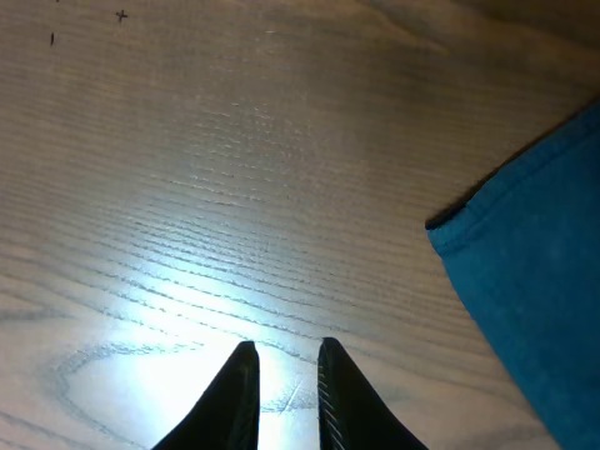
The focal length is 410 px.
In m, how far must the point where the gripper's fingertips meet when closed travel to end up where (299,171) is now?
0.127

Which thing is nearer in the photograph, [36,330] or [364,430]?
[364,430]

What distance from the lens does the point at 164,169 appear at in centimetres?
20.7

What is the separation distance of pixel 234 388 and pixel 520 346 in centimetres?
19.6

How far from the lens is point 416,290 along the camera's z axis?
214 mm

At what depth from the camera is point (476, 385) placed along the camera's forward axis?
222mm

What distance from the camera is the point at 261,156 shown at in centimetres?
20.5

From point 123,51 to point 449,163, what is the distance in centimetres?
17.3

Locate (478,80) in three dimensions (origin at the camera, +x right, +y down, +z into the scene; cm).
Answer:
(8.7, -7.1, 20.0)

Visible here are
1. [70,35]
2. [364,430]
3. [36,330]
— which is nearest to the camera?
[364,430]

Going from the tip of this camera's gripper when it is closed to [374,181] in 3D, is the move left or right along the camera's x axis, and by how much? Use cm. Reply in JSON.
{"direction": "right", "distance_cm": 4.1}

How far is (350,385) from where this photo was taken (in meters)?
0.073

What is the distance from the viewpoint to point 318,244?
0.211m

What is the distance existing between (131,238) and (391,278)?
139 millimetres

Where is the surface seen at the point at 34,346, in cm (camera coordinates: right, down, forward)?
(-14.9, 6.8, 22.1)

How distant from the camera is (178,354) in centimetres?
22.1

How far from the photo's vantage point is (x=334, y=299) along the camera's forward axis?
0.215m

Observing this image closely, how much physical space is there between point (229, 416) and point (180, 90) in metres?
0.176

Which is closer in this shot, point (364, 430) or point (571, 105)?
point (364, 430)

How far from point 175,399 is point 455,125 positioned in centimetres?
20.9

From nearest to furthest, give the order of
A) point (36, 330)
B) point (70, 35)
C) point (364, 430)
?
point (364, 430)
point (70, 35)
point (36, 330)

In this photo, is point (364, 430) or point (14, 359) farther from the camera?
point (14, 359)

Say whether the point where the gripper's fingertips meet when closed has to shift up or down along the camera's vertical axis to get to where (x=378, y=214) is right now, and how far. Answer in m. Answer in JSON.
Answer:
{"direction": "up", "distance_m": 0.040}

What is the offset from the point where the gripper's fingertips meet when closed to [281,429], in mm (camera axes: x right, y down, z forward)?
(-7, 80, 131)

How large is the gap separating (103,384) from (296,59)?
0.205m

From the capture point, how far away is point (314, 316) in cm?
21.7

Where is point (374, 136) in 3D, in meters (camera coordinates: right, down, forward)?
(0.037, -0.044, 0.204)
